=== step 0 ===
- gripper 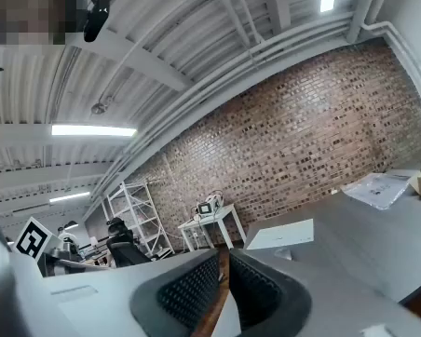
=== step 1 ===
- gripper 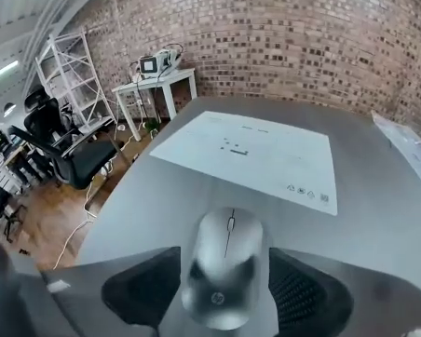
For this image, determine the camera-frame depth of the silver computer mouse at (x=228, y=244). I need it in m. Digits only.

0.10

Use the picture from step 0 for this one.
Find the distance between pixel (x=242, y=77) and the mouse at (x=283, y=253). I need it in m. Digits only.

2.46

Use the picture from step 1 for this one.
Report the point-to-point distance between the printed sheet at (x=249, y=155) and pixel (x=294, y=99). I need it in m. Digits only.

1.58

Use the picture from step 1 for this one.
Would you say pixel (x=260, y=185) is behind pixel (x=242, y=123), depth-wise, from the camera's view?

No.

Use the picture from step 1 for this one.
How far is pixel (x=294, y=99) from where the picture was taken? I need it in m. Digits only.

1.32

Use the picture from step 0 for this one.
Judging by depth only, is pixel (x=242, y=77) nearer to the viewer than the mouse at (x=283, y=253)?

No.

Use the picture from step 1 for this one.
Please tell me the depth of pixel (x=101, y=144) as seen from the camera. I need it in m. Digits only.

1.17

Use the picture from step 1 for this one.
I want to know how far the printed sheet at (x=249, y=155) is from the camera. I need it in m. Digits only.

0.22

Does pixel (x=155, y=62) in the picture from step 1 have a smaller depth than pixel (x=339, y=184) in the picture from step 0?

Yes.

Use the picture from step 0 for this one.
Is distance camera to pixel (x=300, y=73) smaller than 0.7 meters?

No.

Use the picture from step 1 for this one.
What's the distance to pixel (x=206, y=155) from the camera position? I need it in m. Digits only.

0.24

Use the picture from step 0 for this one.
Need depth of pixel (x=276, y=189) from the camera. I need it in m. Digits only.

1.92

